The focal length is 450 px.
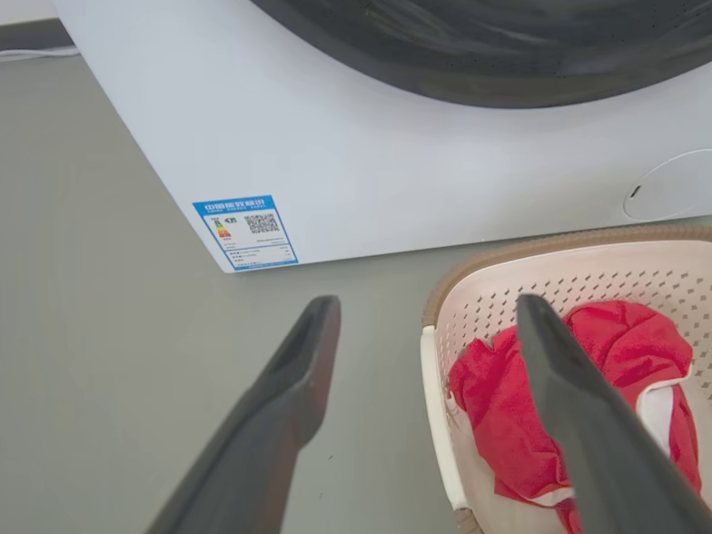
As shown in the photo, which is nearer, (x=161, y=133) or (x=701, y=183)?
(x=161, y=133)

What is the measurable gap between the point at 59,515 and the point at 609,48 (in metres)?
0.626

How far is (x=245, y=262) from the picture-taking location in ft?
1.786

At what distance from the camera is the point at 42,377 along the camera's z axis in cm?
54.7

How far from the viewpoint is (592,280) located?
38.7cm

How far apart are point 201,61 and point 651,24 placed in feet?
1.039

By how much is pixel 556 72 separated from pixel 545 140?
102 mm

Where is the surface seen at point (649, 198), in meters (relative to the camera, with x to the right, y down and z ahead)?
(0.347, -0.083, 0.478)

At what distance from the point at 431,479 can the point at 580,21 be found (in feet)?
1.315

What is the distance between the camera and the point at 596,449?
0.210ft

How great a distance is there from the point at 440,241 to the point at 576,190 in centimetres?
16.5

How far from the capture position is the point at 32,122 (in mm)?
838

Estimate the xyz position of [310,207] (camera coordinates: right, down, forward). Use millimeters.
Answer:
(-44, -60, 465)

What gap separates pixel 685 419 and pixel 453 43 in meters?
0.352

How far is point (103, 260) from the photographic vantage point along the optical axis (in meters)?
0.631

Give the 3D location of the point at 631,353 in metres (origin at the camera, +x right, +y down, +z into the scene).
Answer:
(0.238, 0.076, 0.350)

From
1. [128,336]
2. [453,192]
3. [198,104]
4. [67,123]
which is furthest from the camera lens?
[67,123]

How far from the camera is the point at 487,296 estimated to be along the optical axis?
395 millimetres

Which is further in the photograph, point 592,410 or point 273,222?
point 273,222

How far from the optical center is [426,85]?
1.016 feet

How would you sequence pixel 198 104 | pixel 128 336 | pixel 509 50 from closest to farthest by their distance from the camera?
pixel 509 50
pixel 198 104
pixel 128 336

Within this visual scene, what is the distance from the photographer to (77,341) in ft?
1.860

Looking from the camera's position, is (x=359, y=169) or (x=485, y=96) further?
(x=359, y=169)
